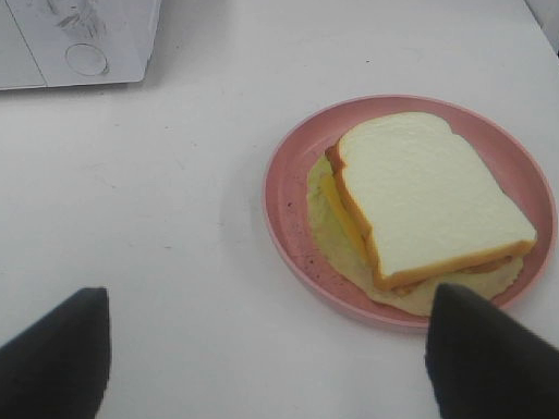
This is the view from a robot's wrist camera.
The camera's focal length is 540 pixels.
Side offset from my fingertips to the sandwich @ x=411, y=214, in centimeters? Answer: 10.1 centimeters right or so.
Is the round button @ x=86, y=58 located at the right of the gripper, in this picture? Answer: no
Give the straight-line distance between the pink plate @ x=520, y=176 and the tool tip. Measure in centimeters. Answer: About 35.7 centimeters from the pink plate @ x=520, y=176.
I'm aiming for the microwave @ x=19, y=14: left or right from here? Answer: It's left for the microwave @ x=19, y=14.
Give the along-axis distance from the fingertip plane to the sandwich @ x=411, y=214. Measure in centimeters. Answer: About 23.3 centimeters, forward only.
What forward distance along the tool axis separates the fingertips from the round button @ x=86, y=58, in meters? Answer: Looks like 0.408 meters.
